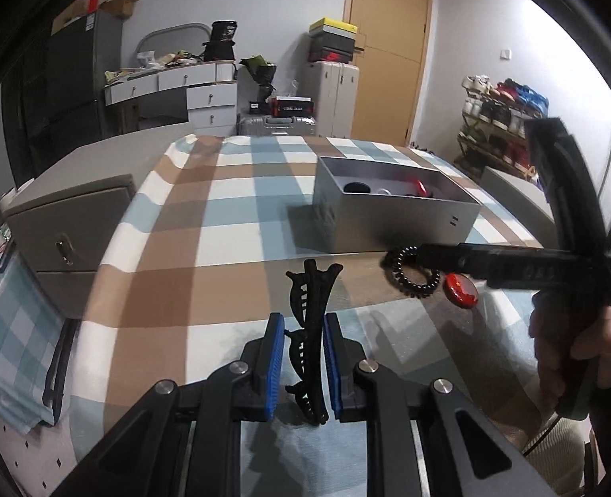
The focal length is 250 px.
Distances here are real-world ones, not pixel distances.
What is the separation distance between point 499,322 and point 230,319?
25.1 cm

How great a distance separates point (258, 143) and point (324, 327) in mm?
493

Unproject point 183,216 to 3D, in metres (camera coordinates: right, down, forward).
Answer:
(-0.145, -0.040, 0.265)

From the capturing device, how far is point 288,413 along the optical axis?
0.393 ft

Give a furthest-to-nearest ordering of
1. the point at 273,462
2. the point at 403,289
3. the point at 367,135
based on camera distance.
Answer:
the point at 367,135 → the point at 403,289 → the point at 273,462

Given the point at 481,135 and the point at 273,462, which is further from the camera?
the point at 481,135

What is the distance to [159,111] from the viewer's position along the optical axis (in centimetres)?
153.1

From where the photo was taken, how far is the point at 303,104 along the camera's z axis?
1307mm

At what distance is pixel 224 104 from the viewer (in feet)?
4.508

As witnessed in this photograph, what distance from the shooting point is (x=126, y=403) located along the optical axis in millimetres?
102

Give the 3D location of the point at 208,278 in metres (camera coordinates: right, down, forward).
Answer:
(-0.082, 0.025, 0.196)

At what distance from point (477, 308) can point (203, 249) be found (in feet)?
0.911

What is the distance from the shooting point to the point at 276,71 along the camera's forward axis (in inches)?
65.18

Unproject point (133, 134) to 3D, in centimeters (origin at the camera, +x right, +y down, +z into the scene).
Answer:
(-44.0, -30.2, 46.6)

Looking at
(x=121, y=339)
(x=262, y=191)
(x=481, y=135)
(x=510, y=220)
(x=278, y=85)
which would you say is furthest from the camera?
(x=278, y=85)

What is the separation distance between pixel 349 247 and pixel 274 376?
174mm

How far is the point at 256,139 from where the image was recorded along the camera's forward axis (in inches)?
21.14

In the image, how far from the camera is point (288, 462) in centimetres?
9.5

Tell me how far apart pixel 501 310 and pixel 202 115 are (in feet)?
5.826

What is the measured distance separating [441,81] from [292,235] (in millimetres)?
2564

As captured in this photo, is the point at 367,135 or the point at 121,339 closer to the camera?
the point at 121,339

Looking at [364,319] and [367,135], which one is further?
[367,135]

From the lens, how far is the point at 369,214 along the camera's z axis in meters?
0.213
